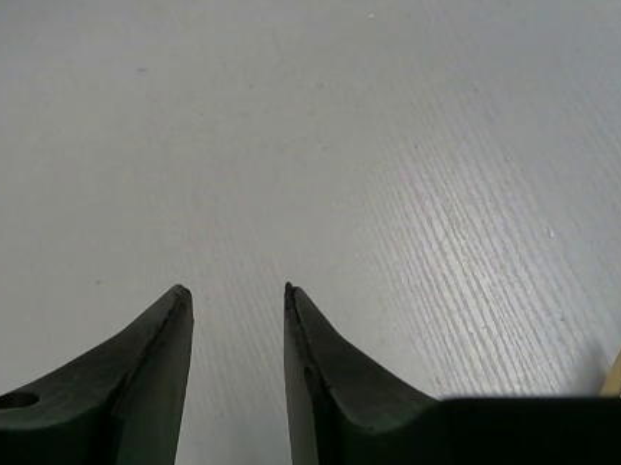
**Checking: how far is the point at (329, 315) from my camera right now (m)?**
It's 0.308 m away.

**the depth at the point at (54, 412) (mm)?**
Looks like 67 mm.

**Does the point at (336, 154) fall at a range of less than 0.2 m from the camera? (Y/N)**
N

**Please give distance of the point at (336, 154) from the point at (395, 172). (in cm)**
Just about 3.6 cm.

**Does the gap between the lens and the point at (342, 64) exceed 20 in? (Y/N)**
N

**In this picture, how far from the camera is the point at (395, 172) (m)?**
Close to 0.323 m.

